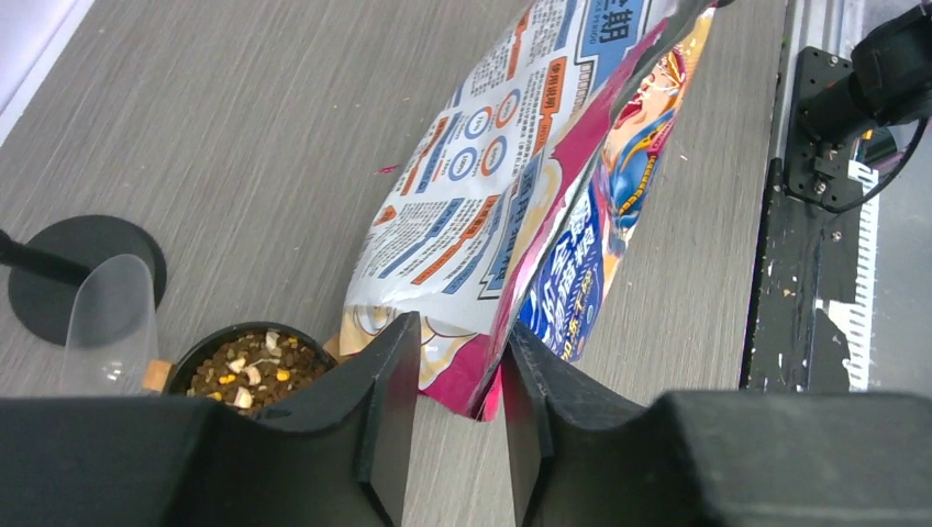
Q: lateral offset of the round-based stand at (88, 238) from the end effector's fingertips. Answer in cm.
Left 30.6 cm.
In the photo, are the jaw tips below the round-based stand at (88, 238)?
Yes.
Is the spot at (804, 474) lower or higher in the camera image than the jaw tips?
Lower.
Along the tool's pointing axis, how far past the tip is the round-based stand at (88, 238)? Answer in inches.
7.2 in.
